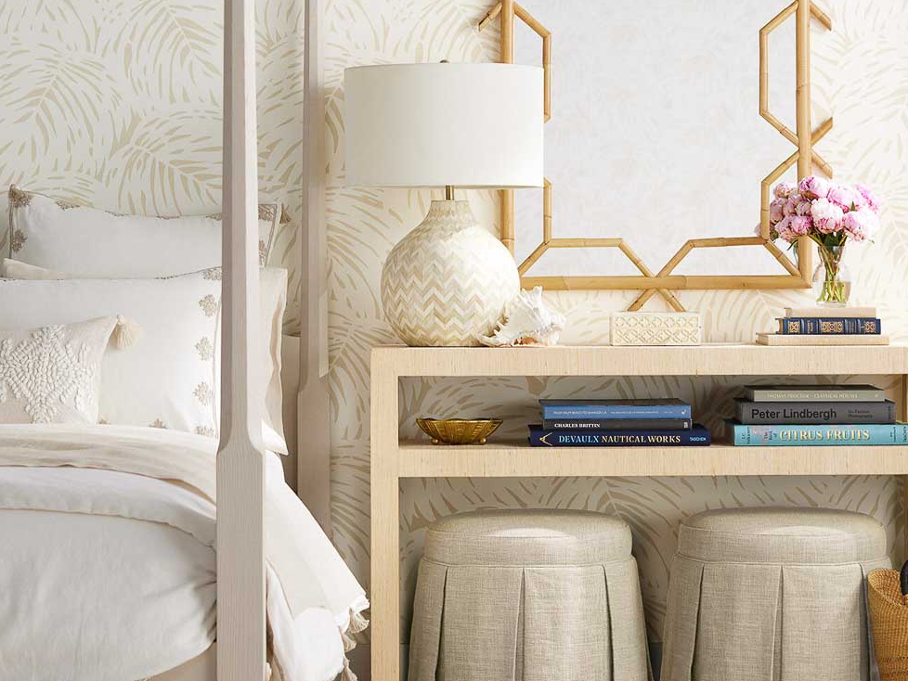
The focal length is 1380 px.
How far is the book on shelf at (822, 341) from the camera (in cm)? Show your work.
Opposite edges: (755, 340), (889, 342)
Actual size ≈ 30.6 cm
Size in pixels = √((889 − 755)² + (342 − 340)²) = 134 px
Depth = focal length × actual size / size in pixels = 1380 × 30.6 / 134 = 315.1 cm
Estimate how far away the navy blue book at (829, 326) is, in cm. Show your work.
Opposite edges: (778, 326), (881, 326)
Actual size ≈ 23.7 cm
Size in pixels = 881 − 778 = 103 px
Depth = focal length × actual size / size in pixels = 1380 × 23.7 / 103 = 317.5 cm
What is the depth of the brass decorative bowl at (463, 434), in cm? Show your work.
Opposite edges: (416, 425), (500, 425)
Actual size ≈ 19.6 cm
Size in pixels = 500 − 416 = 84 px
Depth = focal length × actual size / size in pixels = 1380 × 19.6 / 84 = 322.0 cm
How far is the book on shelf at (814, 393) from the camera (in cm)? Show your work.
Opposite edges: (739, 396), (887, 395)
Actual size ≈ 34.0 cm
Size in pixels = √((887 − 739)² + (396 − 395)²) = 148 px
Depth = focal length × actual size / size in pixels = 1380 × 34.0 / 148 = 317.0 cm
